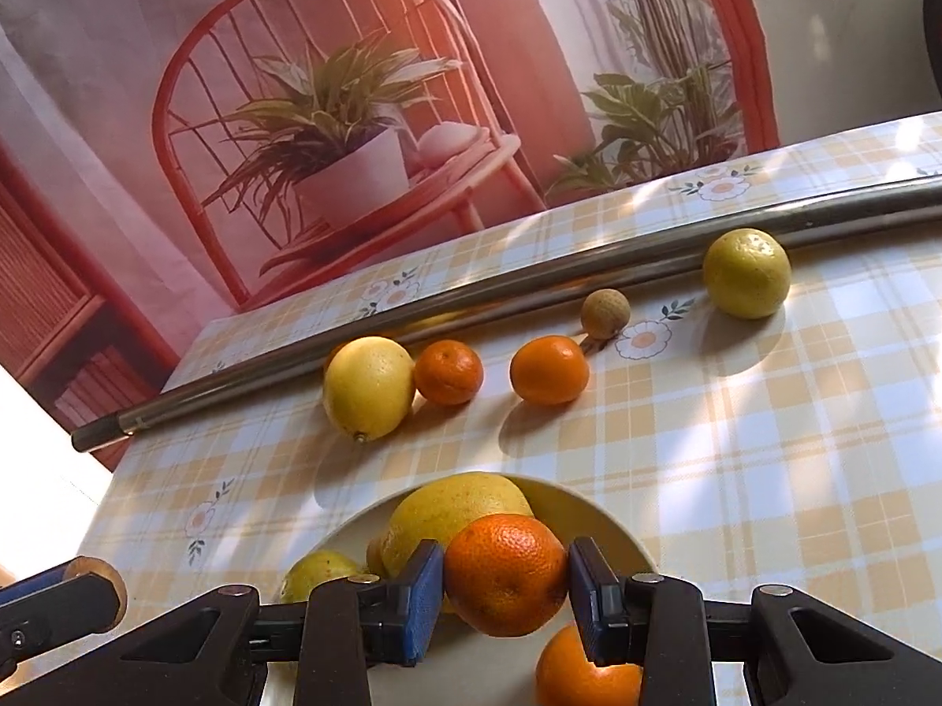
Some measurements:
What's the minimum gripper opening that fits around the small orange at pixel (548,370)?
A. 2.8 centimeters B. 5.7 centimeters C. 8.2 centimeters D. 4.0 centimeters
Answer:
D
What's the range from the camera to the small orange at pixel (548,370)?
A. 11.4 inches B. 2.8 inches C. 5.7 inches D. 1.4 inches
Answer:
A
